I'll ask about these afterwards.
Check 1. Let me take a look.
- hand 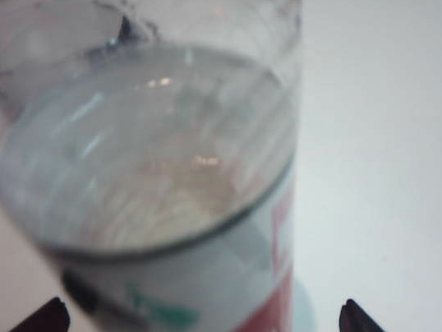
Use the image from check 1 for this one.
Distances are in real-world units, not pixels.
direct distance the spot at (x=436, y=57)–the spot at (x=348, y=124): 13.8 centimetres.
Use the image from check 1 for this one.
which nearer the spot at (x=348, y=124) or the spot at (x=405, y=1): The spot at (x=348, y=124).
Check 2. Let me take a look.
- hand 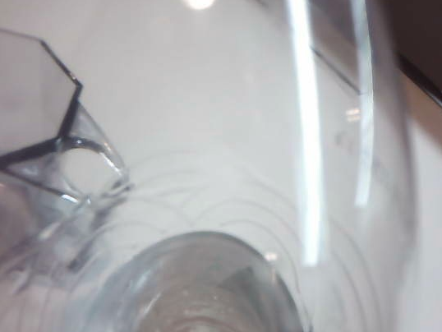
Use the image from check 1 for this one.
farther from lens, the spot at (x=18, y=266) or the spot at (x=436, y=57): The spot at (x=436, y=57).
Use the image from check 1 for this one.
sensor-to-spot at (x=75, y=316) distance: 19.0 centimetres.
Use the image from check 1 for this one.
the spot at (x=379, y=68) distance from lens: 33.3 centimetres.
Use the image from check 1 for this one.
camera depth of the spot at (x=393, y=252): 20.0 centimetres.
